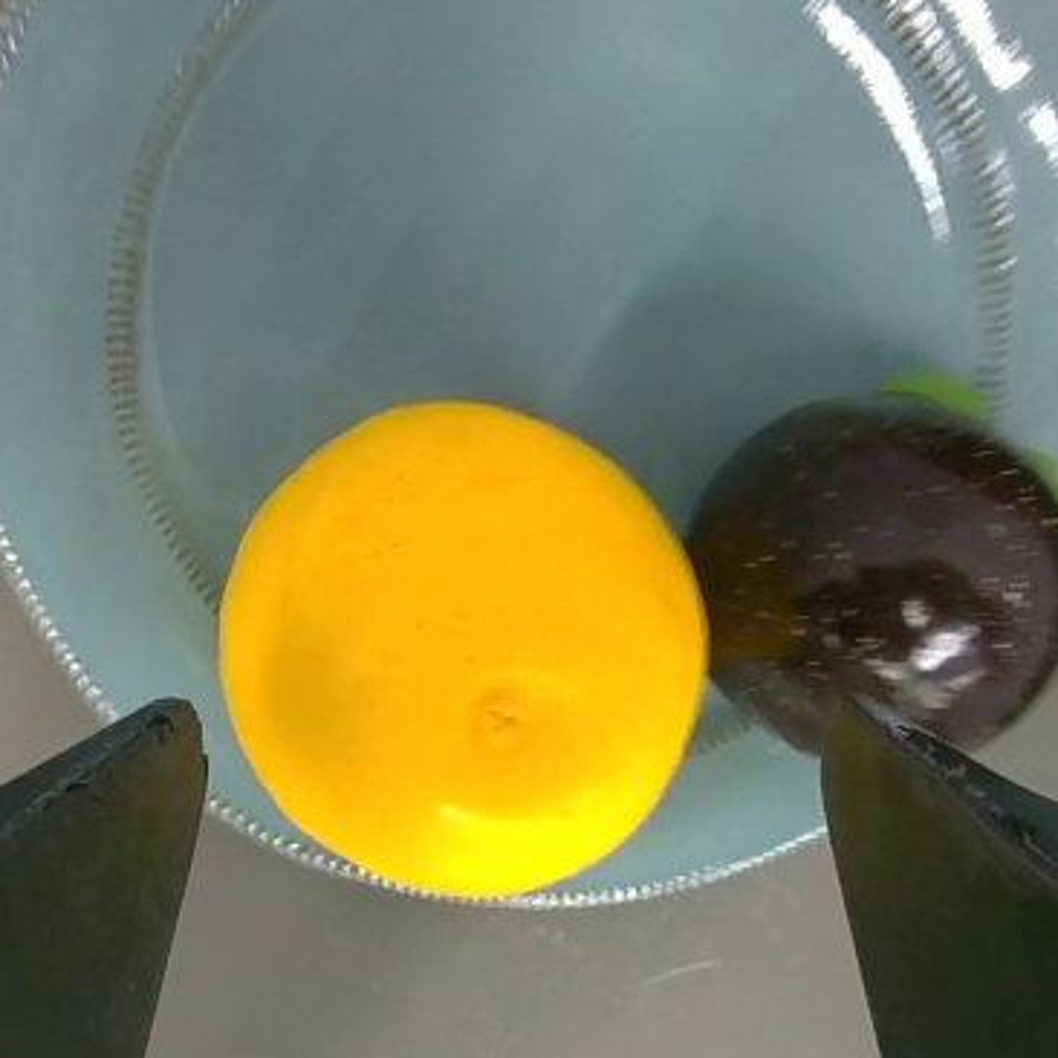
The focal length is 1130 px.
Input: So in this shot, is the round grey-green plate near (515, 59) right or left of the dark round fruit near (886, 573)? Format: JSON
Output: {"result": "left"}
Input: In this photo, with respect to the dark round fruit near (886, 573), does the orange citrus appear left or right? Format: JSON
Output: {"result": "left"}
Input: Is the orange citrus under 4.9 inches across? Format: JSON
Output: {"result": true}
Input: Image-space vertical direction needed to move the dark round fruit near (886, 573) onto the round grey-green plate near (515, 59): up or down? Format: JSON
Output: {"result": "up"}
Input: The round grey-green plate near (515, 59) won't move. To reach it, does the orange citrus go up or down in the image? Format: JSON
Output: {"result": "up"}
